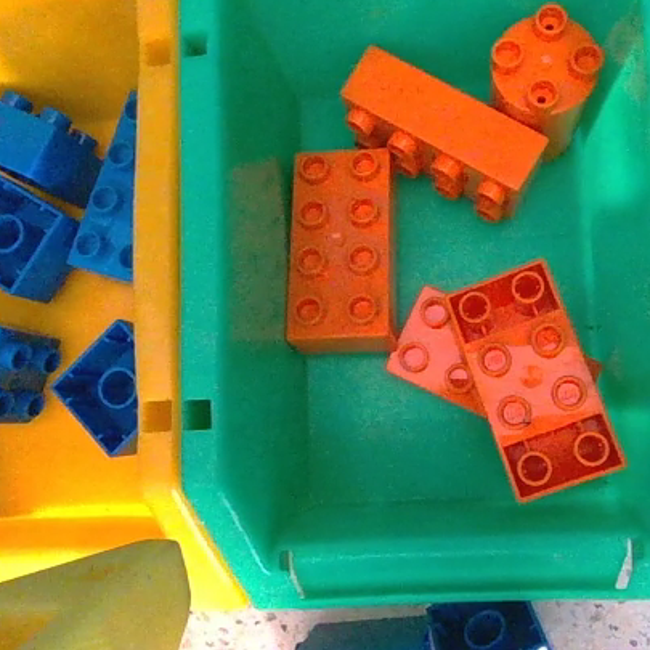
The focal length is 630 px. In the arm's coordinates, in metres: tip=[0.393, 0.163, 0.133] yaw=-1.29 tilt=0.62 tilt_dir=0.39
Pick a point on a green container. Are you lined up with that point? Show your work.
Green container: pixel (342, 485)
Going straight down, the gripper lands at: (449, 502)
Gap right in the picture ≈ -0.035 m
Gap up in the picture ≈ 0.004 m
Picture right, in the arm's axes = (cos(yaw), sin(yaw)) = (cos(-1.29), sin(-1.29)) = (0.277, -0.961)
Picture up, in the arm's axes = (-sin(yaw), cos(yaw)) = (0.961, 0.277)
Move = gap right × picture right + gap up × picture up = -0.035 × (0.277, -0.961) + 0.004 × (0.961, 0.277) = (-0.006, 0.035) m
Target = tip + move = (0.393, 0.163) + (-0.006, 0.035) = (0.387, 0.198) m
Distance to move = √((-0.006)² + 0.035²) = 0.036 m
Lined up (within 0.02 m)? 0.036 ≥ 0.02, so no
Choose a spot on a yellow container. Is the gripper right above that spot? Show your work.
Yellow container: pixel (71, 28)
Going straight down, the gripper lands at: (449, 502)
Gap right in the picture ≈ -0.104 m
Gap up in the picture ≈ 0.136 m
Picture right, in the arm's axes = (cos(yaw), sin(yaw)) = (cos(-1.29), sin(-1.29)) = (0.277, -0.961)
Picture up, in the arm's axes = (-sin(yaw), cos(yaw)) = (0.961, 0.277)
Move = gap right × picture right + gap up × picture up = -0.104 × (0.277, -0.961) + 0.136 × (0.961, 0.277) = (0.102, 0.138) m
Target = tip + move = (0.393, 0.163) + (0.102, 0.138) = (0.495, 0.301) m
Distance to move = √(0.102² + 0.138²) = 0.172 m
Lined up (within 0.02 m)? 0.172 ≥ 0.02, so no
